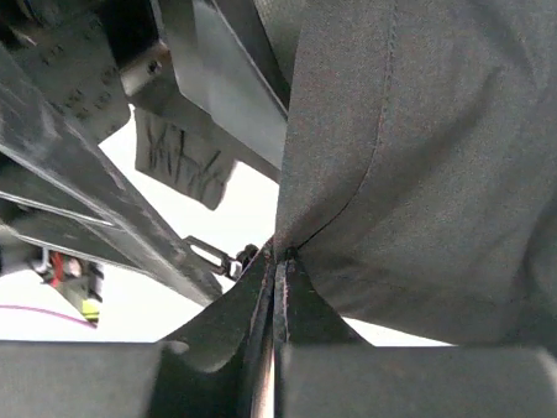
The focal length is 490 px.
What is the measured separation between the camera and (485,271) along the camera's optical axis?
17.7cm

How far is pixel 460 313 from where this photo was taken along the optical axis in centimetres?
18.3

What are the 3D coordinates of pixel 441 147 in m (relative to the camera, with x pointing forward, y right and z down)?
(0.151, 0.052, -0.019)

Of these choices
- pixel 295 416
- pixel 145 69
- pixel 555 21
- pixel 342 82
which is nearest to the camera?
pixel 295 416

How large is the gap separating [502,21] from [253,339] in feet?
0.418

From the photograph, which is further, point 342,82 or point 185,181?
point 185,181

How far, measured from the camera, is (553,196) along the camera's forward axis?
0.572ft

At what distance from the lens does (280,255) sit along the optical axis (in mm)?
134

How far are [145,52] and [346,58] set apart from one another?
0.325 feet

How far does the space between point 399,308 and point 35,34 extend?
0.488 feet

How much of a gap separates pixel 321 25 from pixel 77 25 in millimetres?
82

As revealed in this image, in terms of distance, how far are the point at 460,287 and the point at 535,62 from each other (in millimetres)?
82

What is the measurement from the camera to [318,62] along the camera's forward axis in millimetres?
117

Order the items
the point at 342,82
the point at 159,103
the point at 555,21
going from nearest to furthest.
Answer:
the point at 342,82, the point at 555,21, the point at 159,103

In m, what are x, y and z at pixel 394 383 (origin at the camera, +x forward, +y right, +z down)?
(0.032, 0.008, 0.012)

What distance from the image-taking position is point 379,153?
13.8 centimetres

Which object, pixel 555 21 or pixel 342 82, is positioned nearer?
pixel 342 82

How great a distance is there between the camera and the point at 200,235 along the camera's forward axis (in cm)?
40.4

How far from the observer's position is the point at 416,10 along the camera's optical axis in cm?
13.2

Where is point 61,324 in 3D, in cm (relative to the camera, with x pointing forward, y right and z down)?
(60.9, -26.8, 14.3)

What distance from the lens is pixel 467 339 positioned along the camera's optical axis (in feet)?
0.614

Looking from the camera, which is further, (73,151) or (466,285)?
(466,285)

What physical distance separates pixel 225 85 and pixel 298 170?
0.063 m
